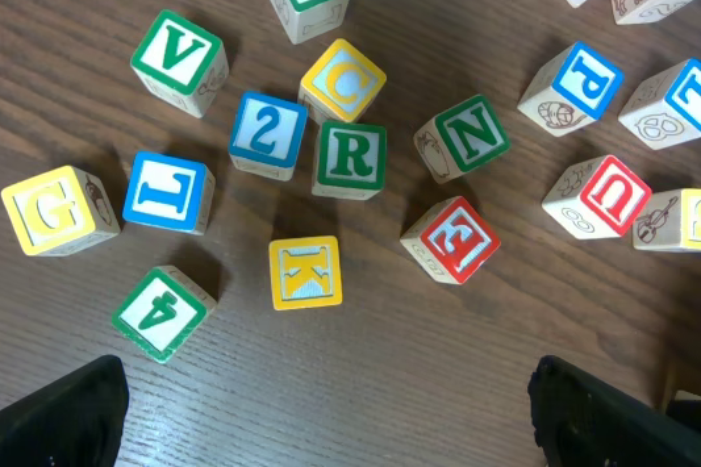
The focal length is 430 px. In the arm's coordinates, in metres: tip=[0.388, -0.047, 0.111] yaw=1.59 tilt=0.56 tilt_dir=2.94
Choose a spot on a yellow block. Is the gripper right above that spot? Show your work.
Yellow block: pixel (305, 278)
Spot straight below the gripper: (289, 320)
Offset right in the picture ≈ 0.005 m
Offset up in the picture ≈ 0.021 m
Picture right, in the arm's axes = (cos(yaw), sin(yaw)) = (cos(1.59), sin(1.59)) = (-0.019, 1.000)
Picture up, in the arm's axes = (-sin(yaw), cos(yaw)) = (-1.000, -0.019)
Move = offset right × picture right + offset up × picture up = 0.005 × (-0.019, 1.000) + 0.021 × (-1.000, -0.019) = (-0.021, 0.005) m
Goal = tip + move = (0.388, -0.047) + (-0.021, 0.005) = (0.367, -0.042) m
Distance to move = √((-0.021)² + 0.005²) = 0.022 m
Lined up (within 0.02 m)? 0.022 ≥ 0.02, so no
